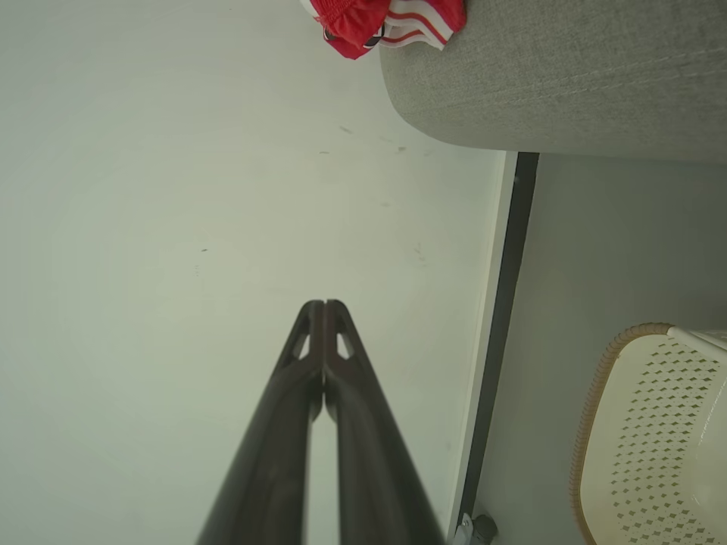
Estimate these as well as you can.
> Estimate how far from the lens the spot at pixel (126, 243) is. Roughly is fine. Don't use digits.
five hundred eighty-four millimetres
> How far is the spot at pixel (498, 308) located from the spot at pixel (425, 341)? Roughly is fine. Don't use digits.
one hundred fifty-eight millimetres
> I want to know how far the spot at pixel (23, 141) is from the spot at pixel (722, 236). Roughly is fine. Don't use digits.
nine hundred four millimetres
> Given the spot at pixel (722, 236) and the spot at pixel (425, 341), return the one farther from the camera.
the spot at pixel (425, 341)
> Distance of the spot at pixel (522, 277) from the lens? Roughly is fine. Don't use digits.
seven hundred thirty-one millimetres
